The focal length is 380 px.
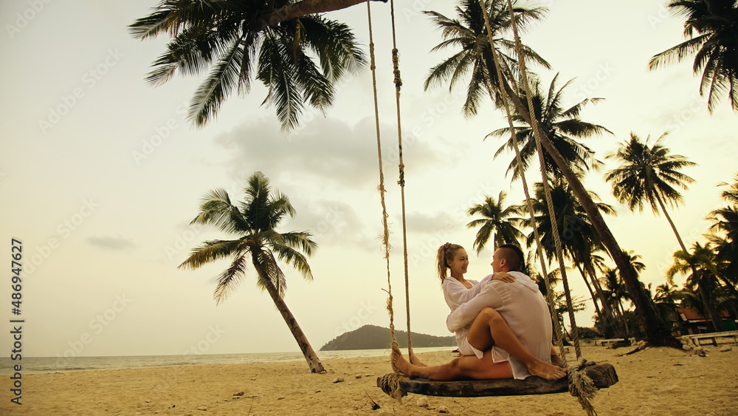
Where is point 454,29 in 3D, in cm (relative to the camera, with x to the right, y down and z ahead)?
(284, -595, 1265)

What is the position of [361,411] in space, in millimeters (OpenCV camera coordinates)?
(-103, 2710, 5047)

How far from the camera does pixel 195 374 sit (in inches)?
491

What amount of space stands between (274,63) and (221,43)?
1203mm

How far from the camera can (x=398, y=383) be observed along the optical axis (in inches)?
110

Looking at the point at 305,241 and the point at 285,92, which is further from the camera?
the point at 305,241

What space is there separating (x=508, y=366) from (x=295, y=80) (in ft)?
26.2

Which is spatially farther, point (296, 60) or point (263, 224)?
point (263, 224)

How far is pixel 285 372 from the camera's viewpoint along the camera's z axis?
13.2 meters

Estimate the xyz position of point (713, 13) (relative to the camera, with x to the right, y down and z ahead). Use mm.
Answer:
(10585, -5968, 11664)

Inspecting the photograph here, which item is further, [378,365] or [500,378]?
[378,365]

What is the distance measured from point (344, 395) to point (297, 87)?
21.8 feet

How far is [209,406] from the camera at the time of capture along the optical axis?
21.1 ft

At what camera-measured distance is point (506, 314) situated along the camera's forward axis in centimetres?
239

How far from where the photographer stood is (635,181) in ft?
64.8

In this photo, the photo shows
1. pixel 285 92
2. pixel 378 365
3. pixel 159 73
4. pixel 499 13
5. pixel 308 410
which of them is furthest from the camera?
pixel 378 365

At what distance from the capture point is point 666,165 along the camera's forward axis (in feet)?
63.5

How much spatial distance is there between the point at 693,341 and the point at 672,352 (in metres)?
3.58

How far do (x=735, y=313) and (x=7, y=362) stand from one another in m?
63.7

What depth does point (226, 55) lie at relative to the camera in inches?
331

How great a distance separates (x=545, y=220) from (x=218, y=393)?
1727cm

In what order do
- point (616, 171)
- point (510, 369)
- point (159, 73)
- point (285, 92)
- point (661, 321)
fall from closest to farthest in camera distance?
point (510, 369)
point (159, 73)
point (285, 92)
point (661, 321)
point (616, 171)

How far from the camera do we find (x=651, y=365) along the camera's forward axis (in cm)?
813
